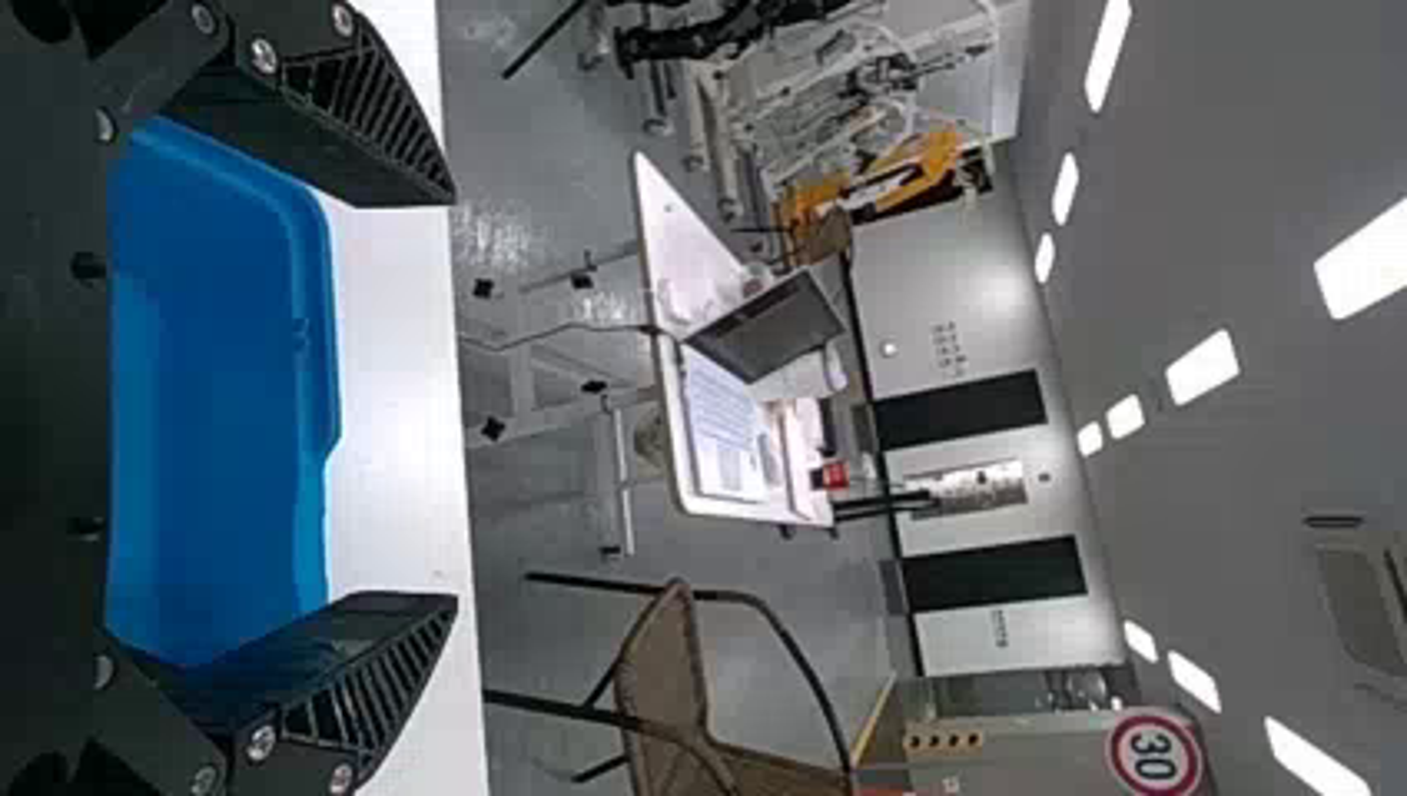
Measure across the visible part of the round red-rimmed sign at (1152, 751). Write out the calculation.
True span ~ 46.4 cm
Endpoints: (1110, 751), (1202, 751)
Span in the image = 1202 - 1110 = 92 px
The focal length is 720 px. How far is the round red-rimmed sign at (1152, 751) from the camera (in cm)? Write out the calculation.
Depth = focal length * true span / span in the image = 720 * 46.4 / 92 = 363.1 cm
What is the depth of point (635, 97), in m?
3.347
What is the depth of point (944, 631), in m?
9.147
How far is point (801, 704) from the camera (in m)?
4.393
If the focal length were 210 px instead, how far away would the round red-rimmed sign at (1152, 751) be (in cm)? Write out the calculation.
Depth = focal length * true span / span in the image = 210 * 46.4 / 92 = 105.9 cm
